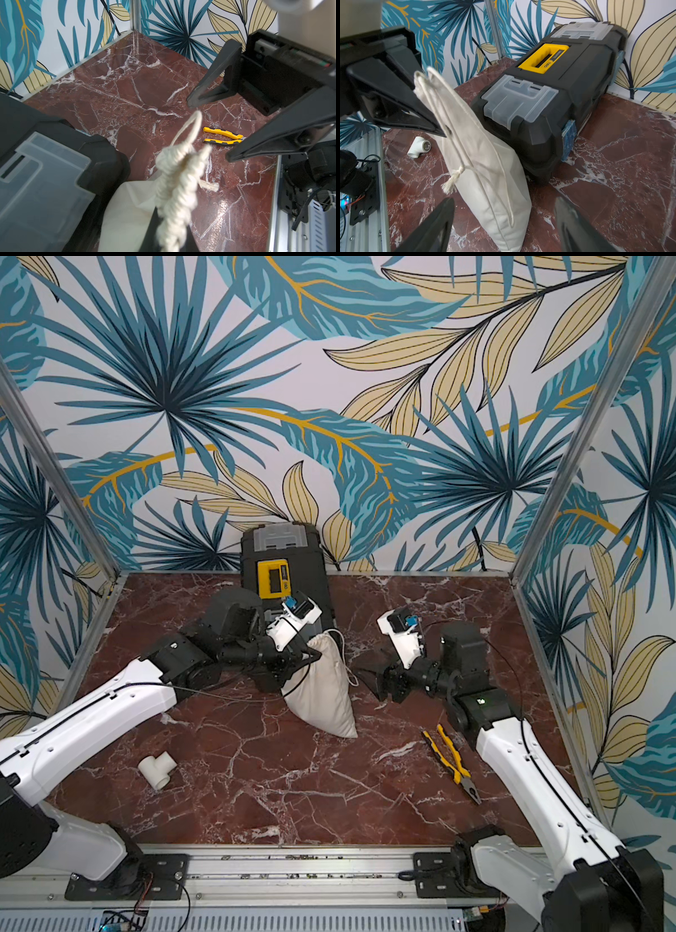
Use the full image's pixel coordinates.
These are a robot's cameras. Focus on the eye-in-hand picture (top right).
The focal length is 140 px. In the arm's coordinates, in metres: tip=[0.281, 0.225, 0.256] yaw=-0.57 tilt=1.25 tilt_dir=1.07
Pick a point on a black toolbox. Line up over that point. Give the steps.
Black toolbox: pixel (556, 87)
Going straight down, the gripper lands at: (529, 248)
Gap right in the image ≈ 0.085 m
Gap up in the image ≈ 0.196 m
Image right, in the arm's axes = (cos(yaw), sin(yaw)) = (cos(-0.57), sin(-0.57)) = (0.842, -0.540)
Image up, in the arm's axes = (-sin(yaw), cos(yaw)) = (0.540, 0.842)
Move = gap right × image right + gap up × image up = 0.085 × (0.842, -0.540) + 0.196 × (0.540, 0.842) = (0.177, 0.119) m
Goal = tip + move = (0.281, 0.225) + (0.177, 0.119) = (0.458, 0.344) m
Distance to move = √(0.177² + 0.119²) = 0.213 m
Already lined up (within 0.02 m)? 0.213 ≥ 0.02, so no
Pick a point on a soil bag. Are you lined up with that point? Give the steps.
Soil bag: pixel (480, 157)
Going straight down, the gripper lands at: (529, 248)
Gap right in the image ≈ -0.027 m
Gap up in the image ≈ 0.044 m
Image right, in the arm's axes = (cos(yaw), sin(yaw)) = (cos(-0.57), sin(-0.57)) = (0.842, -0.540)
Image up, in the arm's axes = (-sin(yaw), cos(yaw)) = (0.540, 0.842)
Move = gap right × image right + gap up × image up = -0.027 × (0.842, -0.540) + 0.044 × (0.540, 0.842) = (0.001, 0.052) m
Goal = tip + move = (0.281, 0.225) + (0.001, 0.052) = (0.282, 0.277) m
Distance to move = √(0.001² + 0.052²) = 0.052 m
Lined up (within 0.02 m)? 0.052 ≥ 0.02, so no
